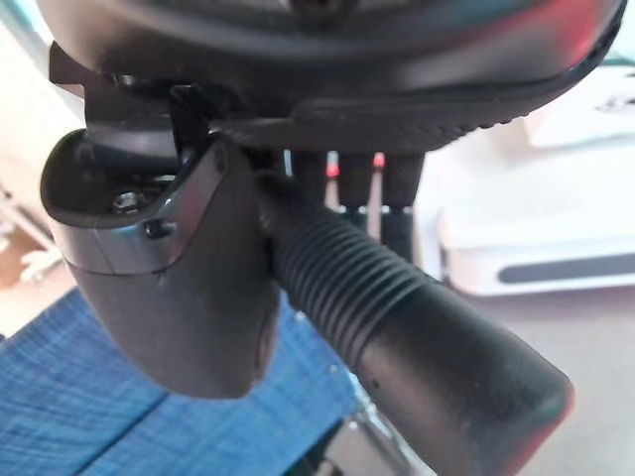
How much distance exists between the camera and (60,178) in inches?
2.35

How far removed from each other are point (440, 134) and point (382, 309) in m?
0.043

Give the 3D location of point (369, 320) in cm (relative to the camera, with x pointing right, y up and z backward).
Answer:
(1.1, -1.6, -6.5)

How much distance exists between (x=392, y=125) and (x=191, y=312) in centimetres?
6.1

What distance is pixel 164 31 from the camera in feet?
0.151

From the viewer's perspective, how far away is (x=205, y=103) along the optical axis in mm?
60

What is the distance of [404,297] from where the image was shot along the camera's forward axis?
64mm

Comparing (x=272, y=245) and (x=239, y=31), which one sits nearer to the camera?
(x=239, y=31)

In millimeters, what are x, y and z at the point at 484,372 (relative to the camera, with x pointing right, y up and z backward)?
(30, -22, -54)

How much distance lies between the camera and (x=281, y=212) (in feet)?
0.281

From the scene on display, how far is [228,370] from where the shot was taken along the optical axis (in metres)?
0.081

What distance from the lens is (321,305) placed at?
0.071 m

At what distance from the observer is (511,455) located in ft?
0.156

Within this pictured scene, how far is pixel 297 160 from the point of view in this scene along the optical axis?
0.331 ft

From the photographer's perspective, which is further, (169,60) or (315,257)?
(315,257)

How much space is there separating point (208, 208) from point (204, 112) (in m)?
0.020

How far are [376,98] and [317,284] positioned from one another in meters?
0.041

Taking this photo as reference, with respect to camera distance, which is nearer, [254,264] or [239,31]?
[239,31]

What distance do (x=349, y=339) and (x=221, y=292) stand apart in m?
0.032

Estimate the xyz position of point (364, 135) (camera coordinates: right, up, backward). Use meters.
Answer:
(0.011, 0.026, -0.070)

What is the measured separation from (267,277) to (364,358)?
0.113 ft
